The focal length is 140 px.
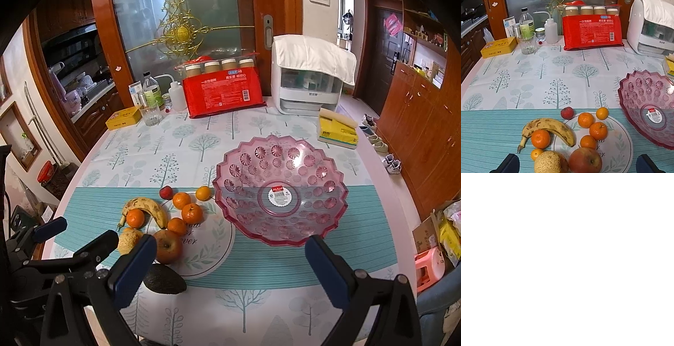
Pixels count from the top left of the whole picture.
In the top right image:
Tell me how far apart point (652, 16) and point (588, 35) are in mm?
293

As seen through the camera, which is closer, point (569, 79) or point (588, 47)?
point (569, 79)

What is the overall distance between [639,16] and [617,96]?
0.390 metres

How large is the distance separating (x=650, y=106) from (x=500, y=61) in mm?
644

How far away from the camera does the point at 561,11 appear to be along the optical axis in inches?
27.30

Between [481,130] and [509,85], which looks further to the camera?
[509,85]

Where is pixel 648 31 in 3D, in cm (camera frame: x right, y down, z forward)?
(34.9, -26.9, 51.3)

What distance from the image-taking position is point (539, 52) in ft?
2.050

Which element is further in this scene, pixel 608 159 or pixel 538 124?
pixel 538 124

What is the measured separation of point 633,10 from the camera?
1.834 ft

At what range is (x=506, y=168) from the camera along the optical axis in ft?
0.259

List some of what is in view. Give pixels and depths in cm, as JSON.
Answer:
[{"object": "red package", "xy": [592, 30], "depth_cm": 57.7}, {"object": "yellow tin", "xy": [499, 47], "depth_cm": 62.7}, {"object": "red apple", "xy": [585, 163], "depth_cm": 22.8}, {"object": "white appliance", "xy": [656, 28], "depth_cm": 49.4}, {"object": "yellow pear", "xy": [551, 167], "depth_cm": 21.4}, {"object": "spotted banana", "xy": [550, 128], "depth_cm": 32.1}]

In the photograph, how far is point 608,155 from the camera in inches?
11.35

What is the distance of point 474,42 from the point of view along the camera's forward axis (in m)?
1.438

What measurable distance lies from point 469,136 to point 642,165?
0.449 m

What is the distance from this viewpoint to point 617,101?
1.329ft

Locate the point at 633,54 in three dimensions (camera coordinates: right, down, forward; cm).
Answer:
(31.3, -16.8, 61.2)

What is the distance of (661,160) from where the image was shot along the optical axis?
10.29 inches
